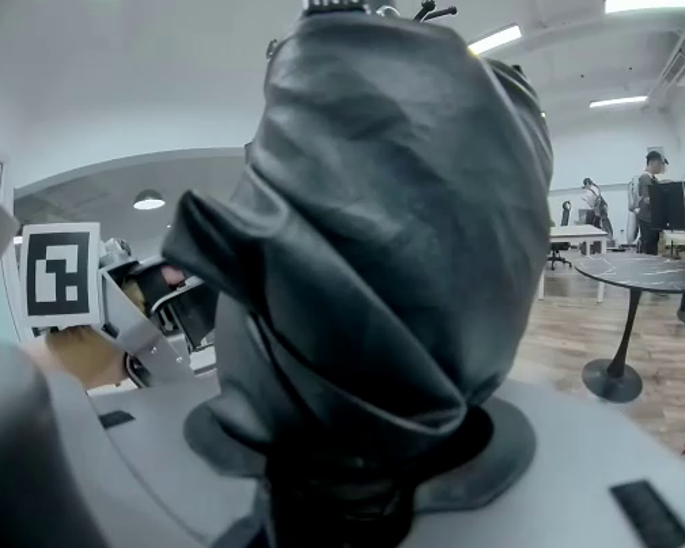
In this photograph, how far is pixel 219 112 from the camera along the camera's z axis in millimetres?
1647

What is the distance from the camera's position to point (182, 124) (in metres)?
1.46

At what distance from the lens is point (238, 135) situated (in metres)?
1.80

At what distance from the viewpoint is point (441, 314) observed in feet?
0.27
